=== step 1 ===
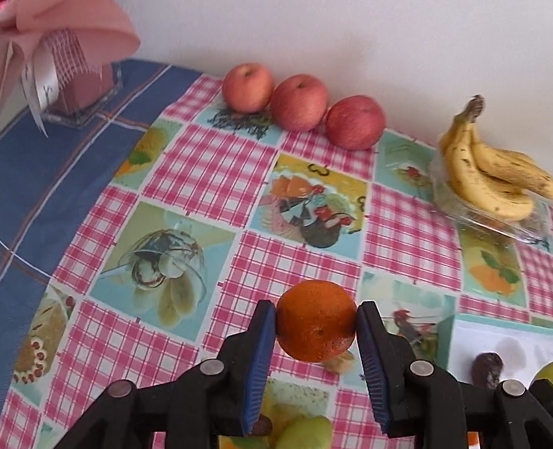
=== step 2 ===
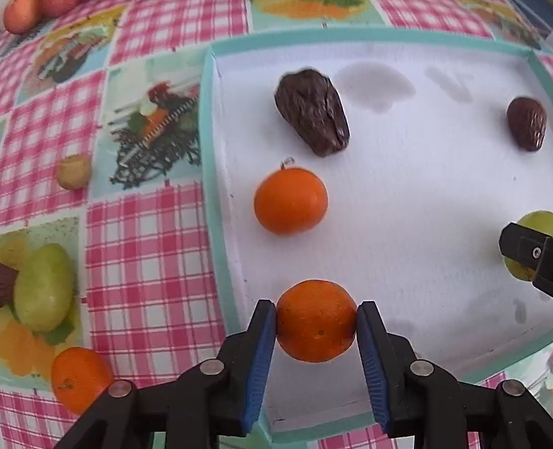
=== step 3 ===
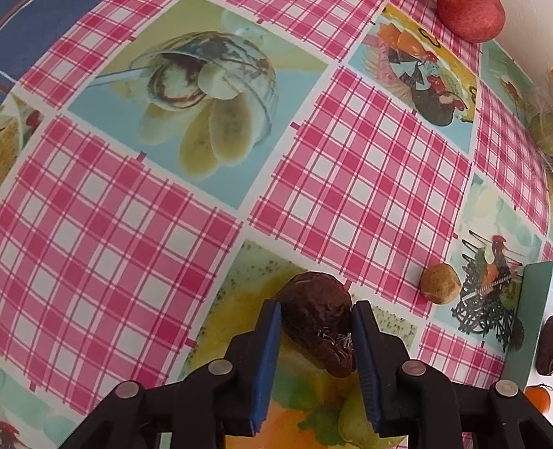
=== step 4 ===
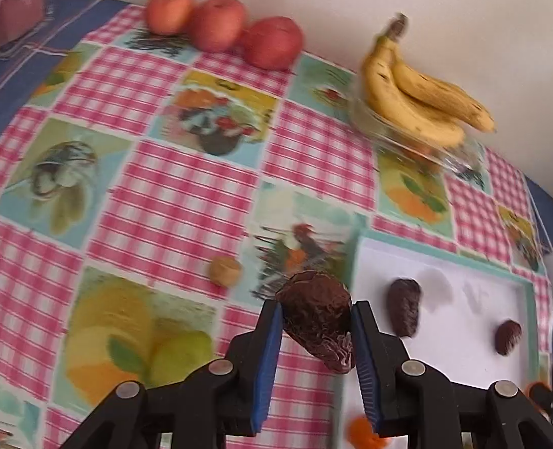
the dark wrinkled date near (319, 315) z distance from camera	122 millimetres
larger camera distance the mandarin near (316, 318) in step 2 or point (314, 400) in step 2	Point (314, 400) in step 2
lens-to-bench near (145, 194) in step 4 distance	254 millimetres
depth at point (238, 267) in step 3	143 millimetres
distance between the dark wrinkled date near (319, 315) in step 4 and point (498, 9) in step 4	472 millimetres
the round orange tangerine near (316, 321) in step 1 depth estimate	113 millimetres
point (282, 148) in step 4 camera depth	313 millimetres
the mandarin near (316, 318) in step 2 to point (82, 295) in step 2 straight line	145 millimetres
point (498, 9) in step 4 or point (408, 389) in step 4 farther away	Point (498, 9) in step 4
